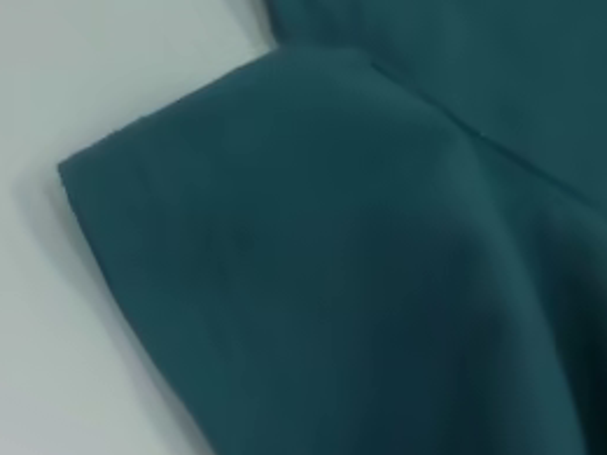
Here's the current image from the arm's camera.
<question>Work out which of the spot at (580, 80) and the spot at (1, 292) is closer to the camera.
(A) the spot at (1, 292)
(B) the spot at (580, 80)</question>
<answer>(A)</answer>
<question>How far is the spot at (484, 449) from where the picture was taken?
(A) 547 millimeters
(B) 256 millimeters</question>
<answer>(B)</answer>
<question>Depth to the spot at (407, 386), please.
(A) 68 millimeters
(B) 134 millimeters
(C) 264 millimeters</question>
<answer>(C)</answer>
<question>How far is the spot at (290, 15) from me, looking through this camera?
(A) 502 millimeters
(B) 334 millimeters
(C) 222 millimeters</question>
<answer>(B)</answer>
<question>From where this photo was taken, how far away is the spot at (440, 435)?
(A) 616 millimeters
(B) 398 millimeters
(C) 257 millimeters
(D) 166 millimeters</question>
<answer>(C)</answer>
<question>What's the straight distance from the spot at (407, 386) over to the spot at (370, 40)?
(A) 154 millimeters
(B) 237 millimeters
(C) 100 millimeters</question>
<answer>(C)</answer>
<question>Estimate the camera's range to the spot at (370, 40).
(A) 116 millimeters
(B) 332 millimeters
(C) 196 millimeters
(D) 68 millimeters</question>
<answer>(B)</answer>
